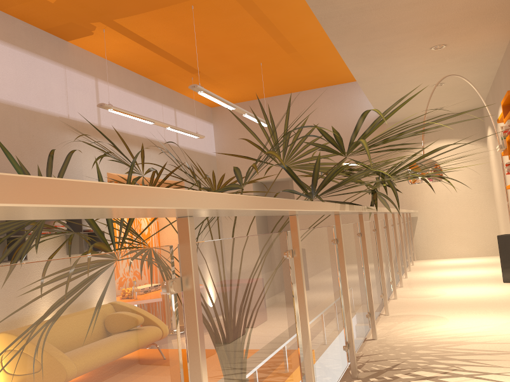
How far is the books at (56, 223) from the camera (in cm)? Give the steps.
Edge pixels: (45, 222), (65, 222)
Physical size ≈ 23.1 cm
Apparent size = 65 - 45 = 20 px
Focal length ≈ 560 px
Distance from the camera = focal length · physical size / apparent size = 560 · 23.1 / 20 = 646.8 cm
